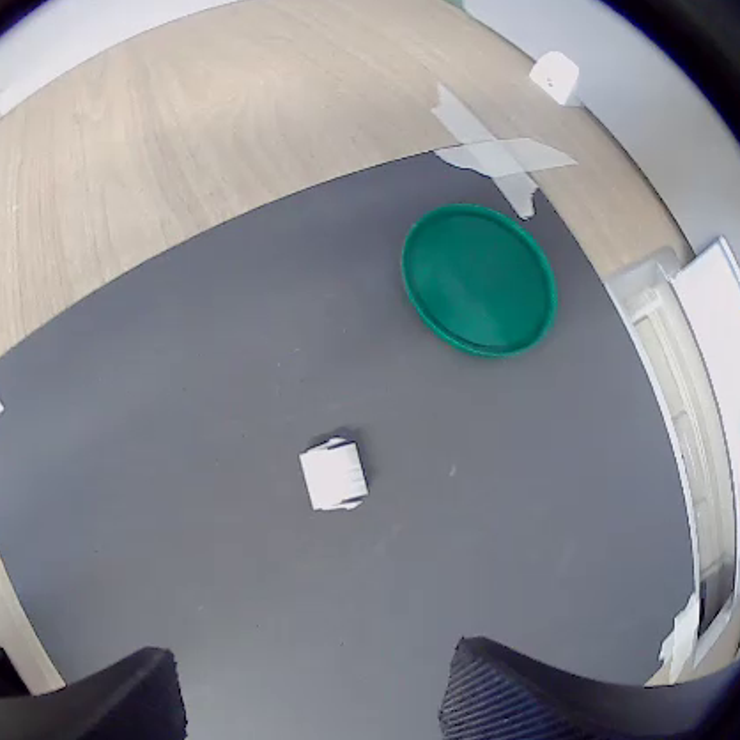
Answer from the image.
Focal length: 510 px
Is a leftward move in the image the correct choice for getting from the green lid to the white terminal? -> yes
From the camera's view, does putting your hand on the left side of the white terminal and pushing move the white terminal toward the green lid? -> yes
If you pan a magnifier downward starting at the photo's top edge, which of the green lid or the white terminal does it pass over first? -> the green lid
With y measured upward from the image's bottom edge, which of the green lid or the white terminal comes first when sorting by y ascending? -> the white terminal
